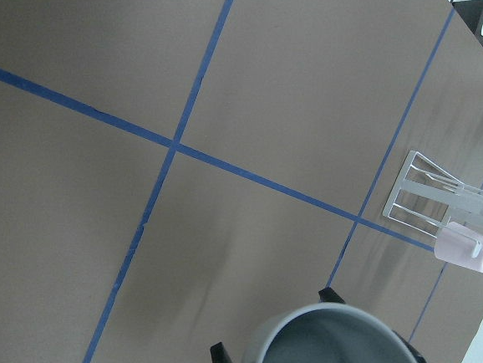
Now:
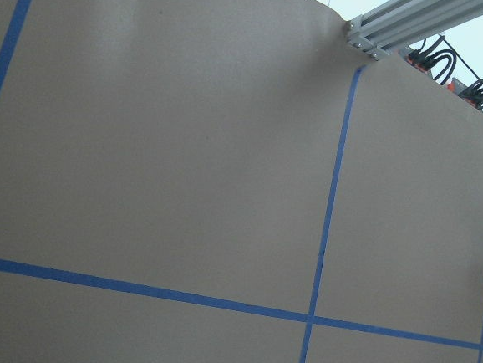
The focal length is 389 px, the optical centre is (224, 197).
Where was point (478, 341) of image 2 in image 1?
[355, 213]
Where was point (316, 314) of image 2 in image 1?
[181, 142]
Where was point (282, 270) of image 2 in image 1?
[147, 83]
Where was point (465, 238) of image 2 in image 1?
[370, 109]
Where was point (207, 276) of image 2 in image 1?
[47, 63]
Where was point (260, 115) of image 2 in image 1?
out of view
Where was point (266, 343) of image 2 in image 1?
[118, 157]
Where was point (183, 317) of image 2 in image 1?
[11, 102]
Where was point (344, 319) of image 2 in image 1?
[214, 156]
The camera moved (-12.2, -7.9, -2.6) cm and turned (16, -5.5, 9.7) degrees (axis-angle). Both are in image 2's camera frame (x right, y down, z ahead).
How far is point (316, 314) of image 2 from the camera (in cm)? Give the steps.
Same point in image 1: (181, 142)
Lens distortion: small
Without the rotation = (181, 142) rotated by (-16, 5.5, -9.7) degrees = (219, 256)
Parallax in x = 219 - 316 = -97 px
Pixels from centre = 219 - 224 = -5 px
Depth = (focal length · move right - pixels from centre · move ahead) / parallax = (389 · (-12.2) - (-5) · (-2.6)) / (-97) = (-4745.8 - 13) / (-97) = -4758.8 / (-97) = 49.1 cm
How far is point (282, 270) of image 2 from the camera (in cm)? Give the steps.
Same point in image 1: (147, 83)
Lens distortion: small
Without the rotation = (147, 83) rotated by (-16, 5.5, -9.7) degrees = (179, 206)
Parallax in x = 179 - 282 = -103 px
Pixels from centre = 179 - 224 = -45 px
Depth = (focal length · move right - pixels from centre · move ahead) / parallax = (389 · (-12.2) - (-45) · (-2.6)) / (-103) = (-4745.8 - 117) / (-103) = -4862.8 / (-103) = 47.2 cm
